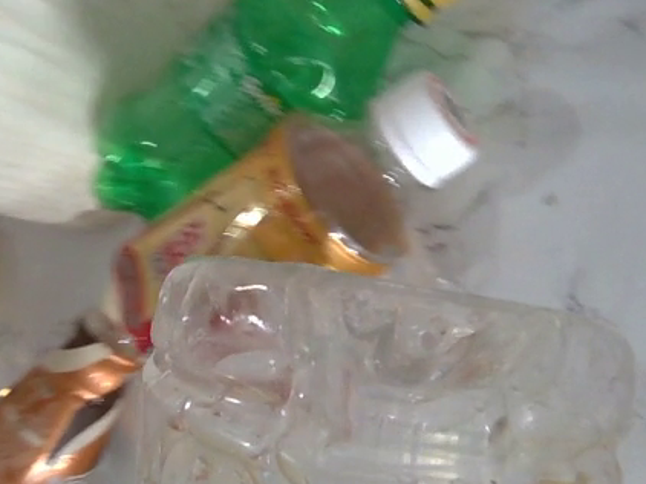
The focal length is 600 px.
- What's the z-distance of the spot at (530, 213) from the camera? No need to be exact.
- About 18 cm
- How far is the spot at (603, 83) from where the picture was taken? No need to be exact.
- About 18 cm
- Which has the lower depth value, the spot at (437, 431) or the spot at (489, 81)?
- The spot at (437, 431)
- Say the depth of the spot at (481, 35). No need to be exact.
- About 21 cm
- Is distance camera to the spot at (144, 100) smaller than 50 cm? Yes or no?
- Yes
